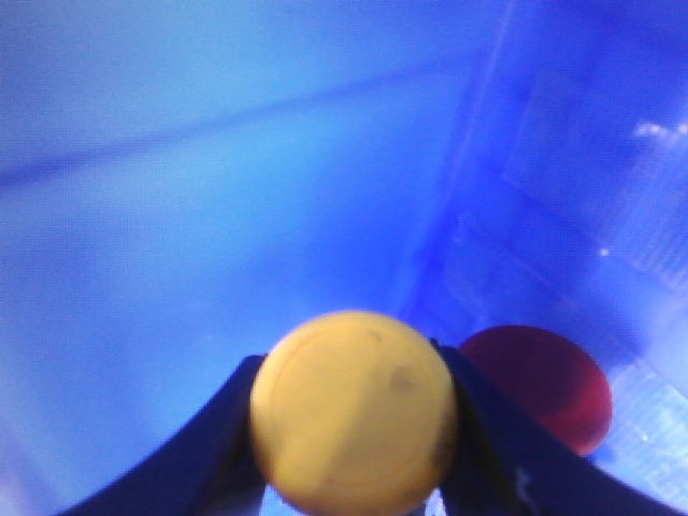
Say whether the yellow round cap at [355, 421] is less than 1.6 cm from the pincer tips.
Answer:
No.
